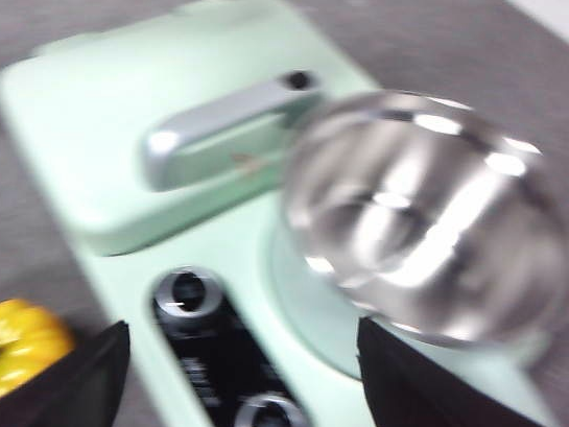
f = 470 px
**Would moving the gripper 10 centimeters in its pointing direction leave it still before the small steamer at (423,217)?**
Yes.

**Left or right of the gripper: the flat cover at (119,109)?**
Left.

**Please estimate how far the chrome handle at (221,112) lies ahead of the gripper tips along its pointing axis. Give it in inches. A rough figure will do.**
7 inches.

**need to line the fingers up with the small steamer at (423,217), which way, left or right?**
Right.

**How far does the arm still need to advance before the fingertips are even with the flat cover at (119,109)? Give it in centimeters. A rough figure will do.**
23 centimeters.

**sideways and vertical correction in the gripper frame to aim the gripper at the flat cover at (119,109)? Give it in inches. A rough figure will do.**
Left 3 inches; up 1 inch.

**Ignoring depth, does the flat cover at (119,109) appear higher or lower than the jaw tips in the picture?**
The flat cover at (119,109) is higher in the picture.

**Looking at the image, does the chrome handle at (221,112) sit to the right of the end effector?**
No.

